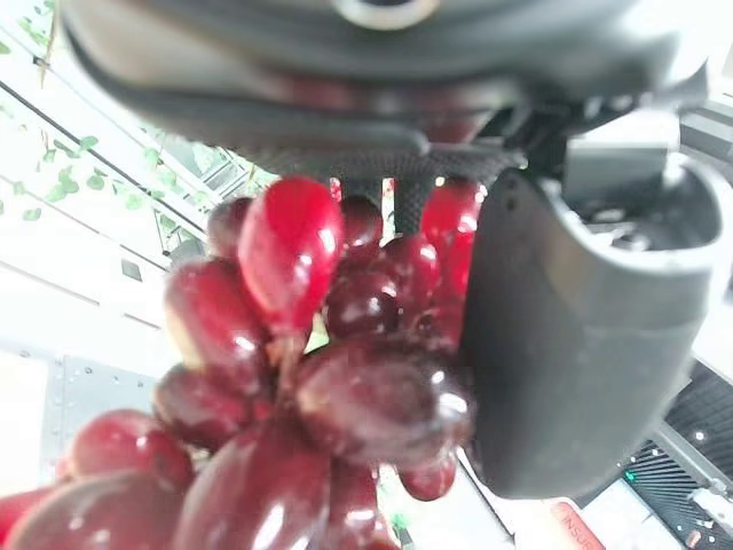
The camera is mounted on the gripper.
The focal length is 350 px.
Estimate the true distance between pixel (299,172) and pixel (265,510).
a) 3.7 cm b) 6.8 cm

b

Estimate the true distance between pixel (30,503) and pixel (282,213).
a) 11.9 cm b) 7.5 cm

b

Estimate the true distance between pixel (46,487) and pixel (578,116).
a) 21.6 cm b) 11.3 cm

b

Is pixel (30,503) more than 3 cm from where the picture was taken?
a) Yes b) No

a

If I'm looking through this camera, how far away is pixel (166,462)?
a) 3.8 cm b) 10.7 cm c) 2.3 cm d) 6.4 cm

d

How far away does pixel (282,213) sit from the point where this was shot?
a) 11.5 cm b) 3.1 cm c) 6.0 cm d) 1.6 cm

c

